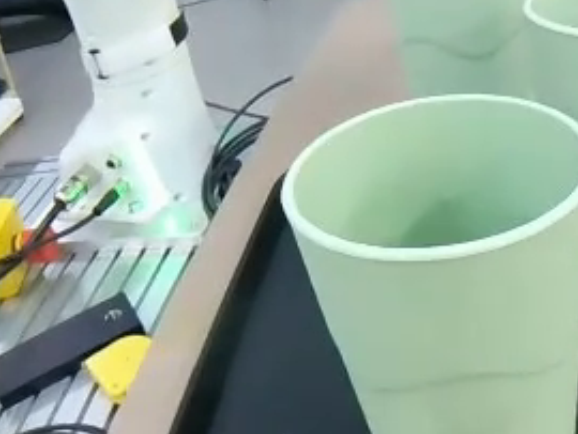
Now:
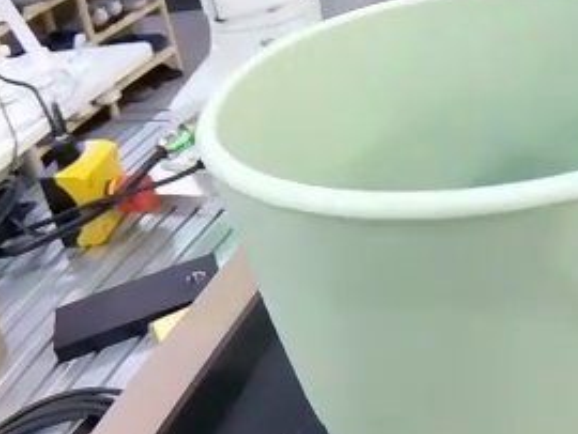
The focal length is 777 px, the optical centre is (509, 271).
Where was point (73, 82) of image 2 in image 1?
out of view
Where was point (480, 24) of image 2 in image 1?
[418, 125]
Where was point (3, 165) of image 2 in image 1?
out of view
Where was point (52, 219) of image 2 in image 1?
out of view
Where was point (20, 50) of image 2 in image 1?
out of view
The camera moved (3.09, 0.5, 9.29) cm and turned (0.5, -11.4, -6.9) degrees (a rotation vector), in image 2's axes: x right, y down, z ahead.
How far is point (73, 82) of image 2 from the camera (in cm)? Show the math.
Match in image 1: out of view, so can't triangulate
Depth ≈ 89.6 cm
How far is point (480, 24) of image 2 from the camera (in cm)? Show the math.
Match in image 1: (418, 125)
Lens distortion: too large to triangulate
Depth ≈ 15.1 cm
